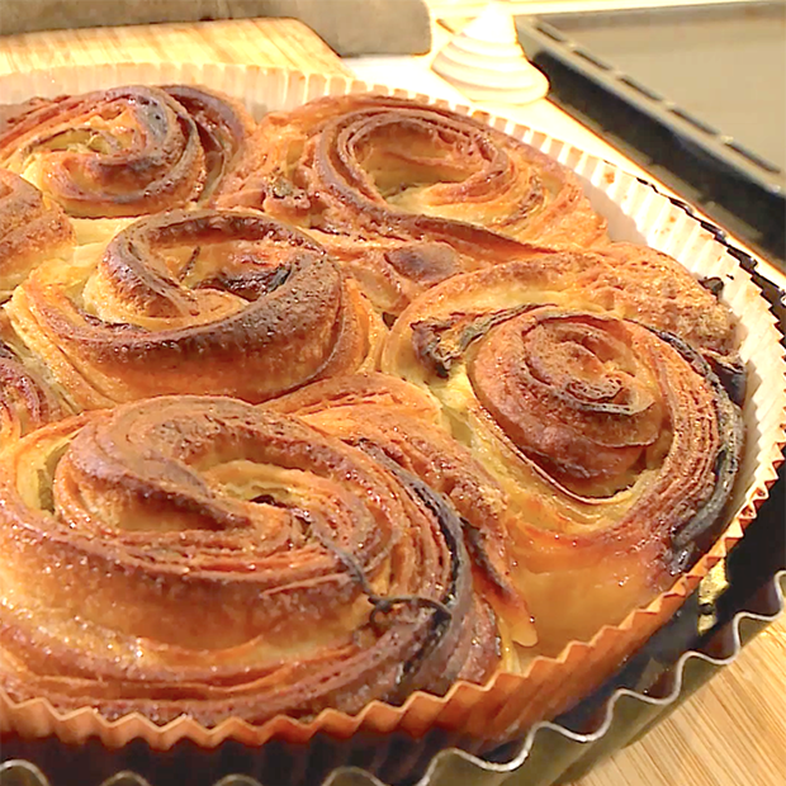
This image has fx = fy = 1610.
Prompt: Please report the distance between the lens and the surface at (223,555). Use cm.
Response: About 33.5 centimetres

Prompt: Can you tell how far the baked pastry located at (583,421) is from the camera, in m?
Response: About 0.397 metres

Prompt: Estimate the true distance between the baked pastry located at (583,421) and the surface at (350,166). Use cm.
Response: About 12.8 centimetres

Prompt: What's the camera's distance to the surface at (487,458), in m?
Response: About 0.396 metres

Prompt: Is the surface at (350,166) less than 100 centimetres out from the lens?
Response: Yep

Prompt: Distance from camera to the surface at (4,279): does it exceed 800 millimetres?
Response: Nope

